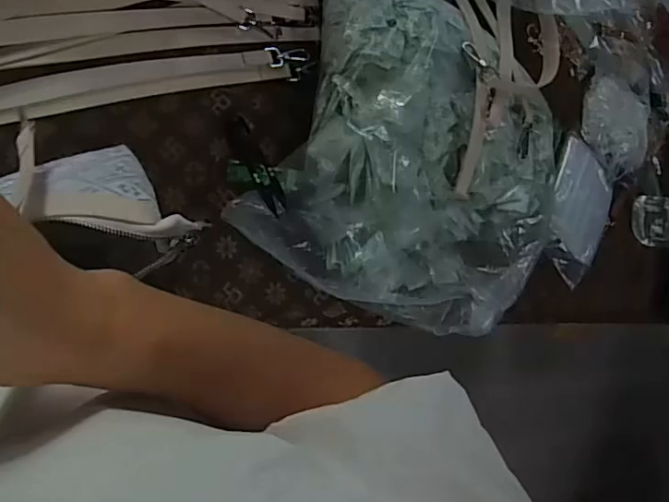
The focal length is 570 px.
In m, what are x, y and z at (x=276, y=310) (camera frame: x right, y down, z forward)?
(-0.058, 0.059, 0.558)

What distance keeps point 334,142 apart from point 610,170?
474 millimetres

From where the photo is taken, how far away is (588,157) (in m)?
0.725

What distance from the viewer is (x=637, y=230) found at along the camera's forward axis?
0.803 metres

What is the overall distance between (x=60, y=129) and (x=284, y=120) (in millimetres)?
214

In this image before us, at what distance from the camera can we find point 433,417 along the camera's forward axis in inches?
9.36

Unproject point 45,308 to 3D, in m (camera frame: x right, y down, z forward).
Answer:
(-0.102, 0.019, 0.181)

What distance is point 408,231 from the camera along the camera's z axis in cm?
57.1

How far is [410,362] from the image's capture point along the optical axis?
1.612 metres

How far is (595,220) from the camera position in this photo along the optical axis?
0.723 metres

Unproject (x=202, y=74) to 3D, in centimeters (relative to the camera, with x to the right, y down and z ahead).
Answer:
(-11.3, -16.9, 51.0)

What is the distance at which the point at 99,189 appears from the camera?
1.201ft

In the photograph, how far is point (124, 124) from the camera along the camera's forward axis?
482 millimetres

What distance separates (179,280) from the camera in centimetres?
51.4
